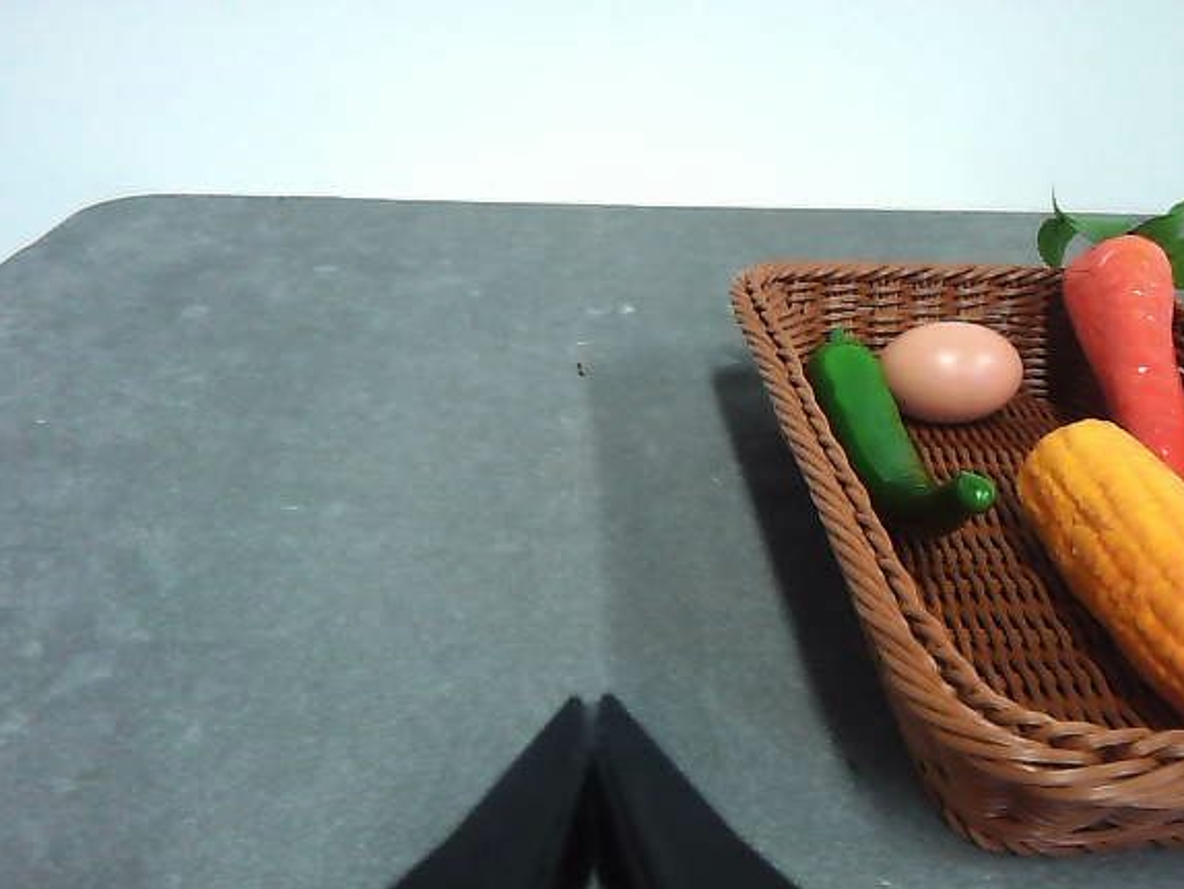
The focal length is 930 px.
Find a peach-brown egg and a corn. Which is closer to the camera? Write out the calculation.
Peach-brown egg: pixel (949, 372), depth ≈ 39.5 cm
Corn: pixel (1139, 560), depth ≈ 27.4 cm
Depths: 27.4 < 39.5
Closer: corn
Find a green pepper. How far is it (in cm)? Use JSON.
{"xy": [877, 423], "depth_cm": 36.1}
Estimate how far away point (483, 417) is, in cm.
44.1
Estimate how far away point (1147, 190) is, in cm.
74.4
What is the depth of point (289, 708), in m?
0.286
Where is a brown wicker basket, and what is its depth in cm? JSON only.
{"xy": [857, 560], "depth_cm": 24.9}
